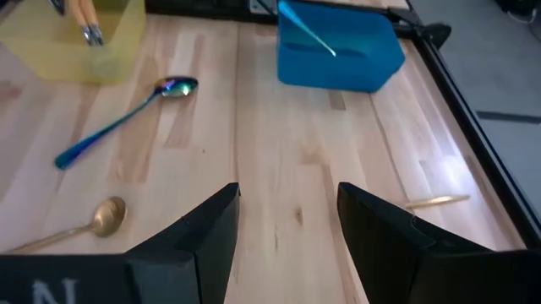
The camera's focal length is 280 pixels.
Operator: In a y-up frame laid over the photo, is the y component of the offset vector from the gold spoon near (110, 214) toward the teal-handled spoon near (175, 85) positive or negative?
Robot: positive
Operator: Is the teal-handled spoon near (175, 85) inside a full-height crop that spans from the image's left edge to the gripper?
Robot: yes
